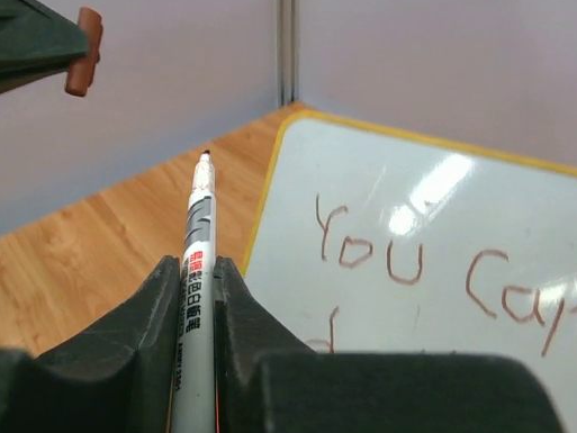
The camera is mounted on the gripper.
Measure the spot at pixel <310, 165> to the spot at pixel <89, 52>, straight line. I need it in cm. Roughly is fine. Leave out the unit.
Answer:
24
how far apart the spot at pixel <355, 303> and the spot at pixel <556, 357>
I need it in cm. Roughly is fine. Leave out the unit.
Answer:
14
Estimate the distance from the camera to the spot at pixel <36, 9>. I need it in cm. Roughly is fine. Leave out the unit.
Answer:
21
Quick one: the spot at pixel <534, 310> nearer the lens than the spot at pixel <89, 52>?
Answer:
no
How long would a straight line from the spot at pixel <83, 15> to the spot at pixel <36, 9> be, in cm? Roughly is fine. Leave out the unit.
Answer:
2
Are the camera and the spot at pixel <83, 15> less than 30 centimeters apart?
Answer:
yes
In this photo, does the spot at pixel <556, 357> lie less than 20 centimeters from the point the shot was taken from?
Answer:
no
